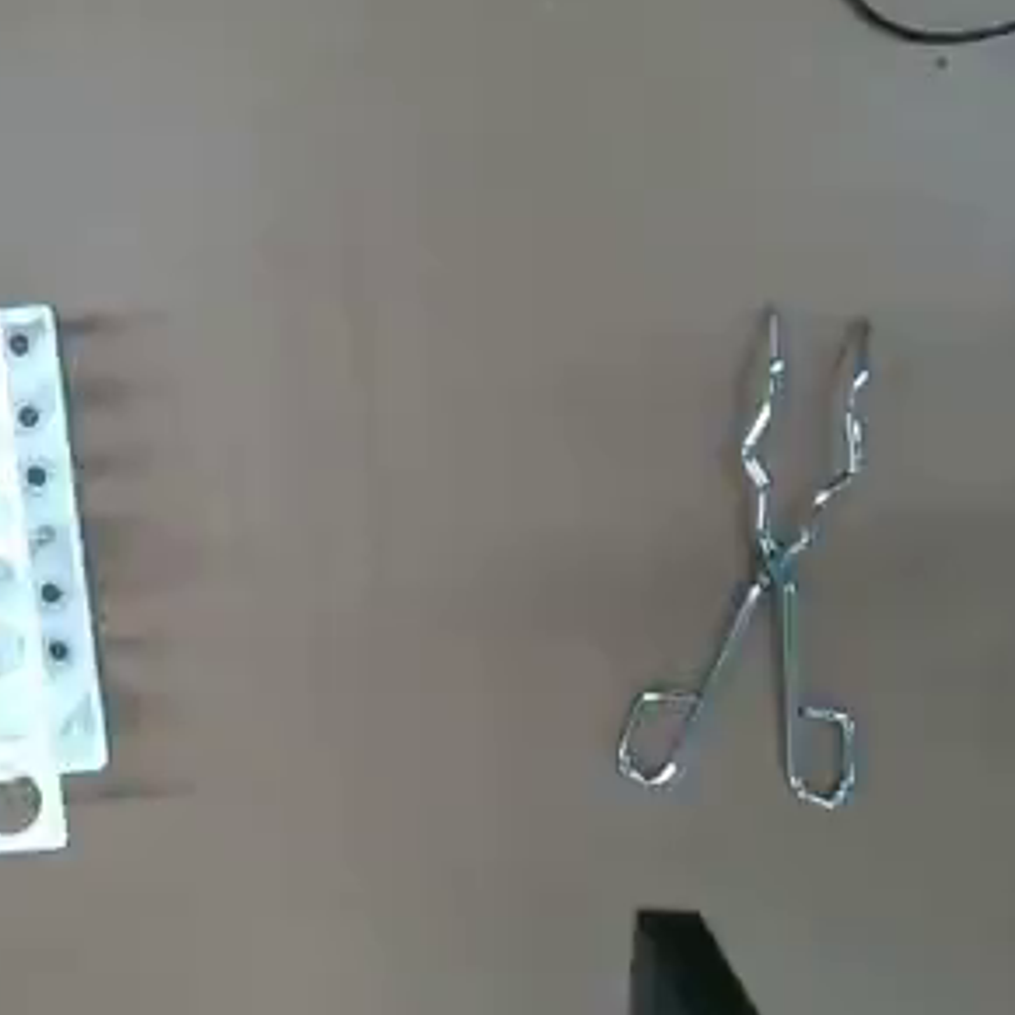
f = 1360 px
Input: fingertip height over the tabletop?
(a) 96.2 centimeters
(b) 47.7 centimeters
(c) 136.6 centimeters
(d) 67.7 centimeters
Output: (b)
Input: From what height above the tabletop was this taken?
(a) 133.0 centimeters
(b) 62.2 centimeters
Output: (b)
